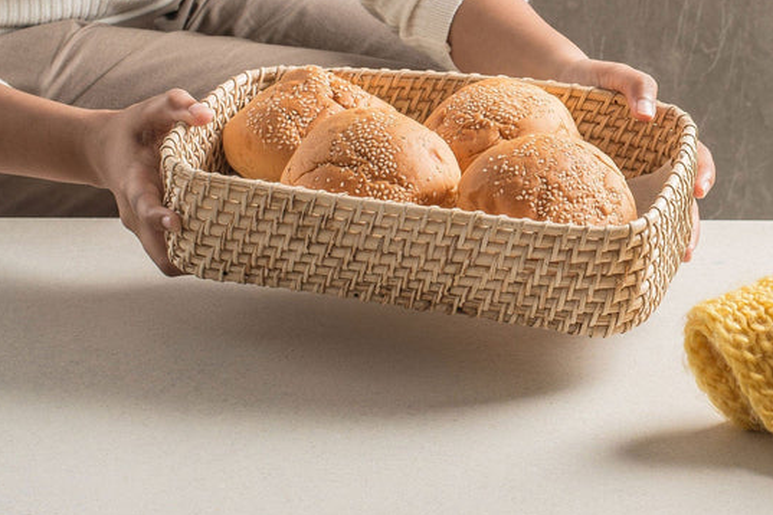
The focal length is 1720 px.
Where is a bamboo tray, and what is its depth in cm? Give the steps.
Position in the image: (438, 235)
Edges: (166, 200), (688, 235)
Apparent size = sqrt((688 - 166)^2 + (235 - 200)^2) = 523 px
Physical size: about 31.7 cm
Depth = focal length * physical size / apparent size = 1720 * 31.7 / 523 = 104.3 cm
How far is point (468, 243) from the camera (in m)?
1.011
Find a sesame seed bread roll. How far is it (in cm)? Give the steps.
Position in the image: (376, 158)
Edges: (297, 150), (459, 170)
Apparent size = sqrt((459 - 297)^2 + (170 - 150)^2) = 163 px
Physical size: about 10.3 cm
Depth = focal length * physical size / apparent size = 1720 * 10.3 / 163 = 108.7 cm
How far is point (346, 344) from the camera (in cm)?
110.7
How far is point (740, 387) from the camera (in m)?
0.991
